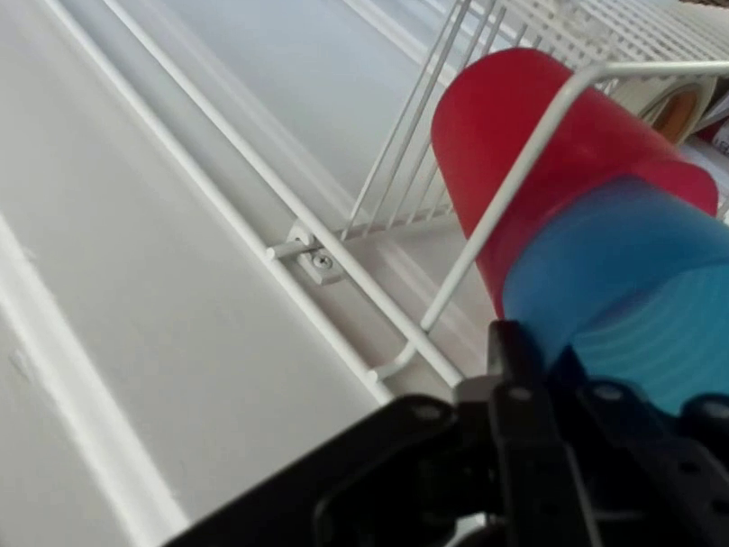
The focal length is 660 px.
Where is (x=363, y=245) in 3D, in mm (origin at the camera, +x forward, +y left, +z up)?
(306, 0, 13)

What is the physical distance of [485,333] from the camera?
287mm

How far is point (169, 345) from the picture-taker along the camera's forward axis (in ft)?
0.726

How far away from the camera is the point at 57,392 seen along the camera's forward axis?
200 millimetres

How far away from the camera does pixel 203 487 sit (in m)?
0.189

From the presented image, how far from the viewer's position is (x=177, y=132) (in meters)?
0.311

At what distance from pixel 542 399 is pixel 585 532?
44 mm

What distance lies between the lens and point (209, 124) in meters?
0.326

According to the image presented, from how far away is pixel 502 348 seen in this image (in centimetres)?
14.8

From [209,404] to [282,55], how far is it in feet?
0.879

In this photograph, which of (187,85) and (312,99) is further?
(312,99)

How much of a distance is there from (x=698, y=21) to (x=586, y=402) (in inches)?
9.84

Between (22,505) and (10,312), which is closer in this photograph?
(22,505)

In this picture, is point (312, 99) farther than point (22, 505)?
Yes

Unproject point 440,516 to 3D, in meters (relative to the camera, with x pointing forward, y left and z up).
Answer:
(0.122, -0.014, -0.046)

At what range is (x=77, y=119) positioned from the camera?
11.47 inches

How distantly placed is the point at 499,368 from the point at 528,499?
0.056 meters
